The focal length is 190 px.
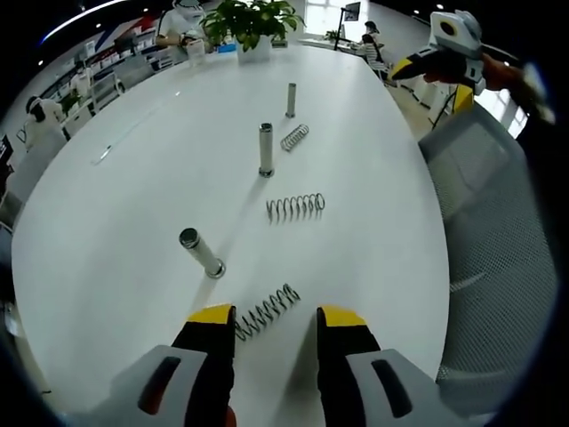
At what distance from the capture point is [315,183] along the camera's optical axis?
191 mm

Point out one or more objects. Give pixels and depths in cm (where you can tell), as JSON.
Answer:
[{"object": "spring", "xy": [265, 311], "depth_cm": 12.6}, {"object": "pin", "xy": [202, 253], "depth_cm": 10.2}, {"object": "chair", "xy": [498, 268]}]

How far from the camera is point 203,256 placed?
10.5 cm

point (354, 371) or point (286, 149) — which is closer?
point (354, 371)

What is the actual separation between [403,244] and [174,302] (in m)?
0.214

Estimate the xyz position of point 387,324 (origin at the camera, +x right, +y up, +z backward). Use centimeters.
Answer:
(8.8, -8.4, -11.9)

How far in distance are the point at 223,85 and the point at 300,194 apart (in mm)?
397

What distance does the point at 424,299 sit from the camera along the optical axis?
127mm

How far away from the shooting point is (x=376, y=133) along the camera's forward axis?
0.856ft

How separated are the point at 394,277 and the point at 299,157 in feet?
0.539

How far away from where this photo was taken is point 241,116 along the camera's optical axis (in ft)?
0.878

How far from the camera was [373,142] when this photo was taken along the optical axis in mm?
244

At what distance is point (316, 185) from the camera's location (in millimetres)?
190

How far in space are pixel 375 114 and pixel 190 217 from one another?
0.388 m

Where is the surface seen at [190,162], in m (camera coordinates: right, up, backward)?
(-0.110, 0.074, -0.206)

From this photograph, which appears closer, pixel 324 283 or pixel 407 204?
pixel 324 283

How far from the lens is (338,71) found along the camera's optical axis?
51.3 cm

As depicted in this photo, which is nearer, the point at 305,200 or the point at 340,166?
the point at 305,200
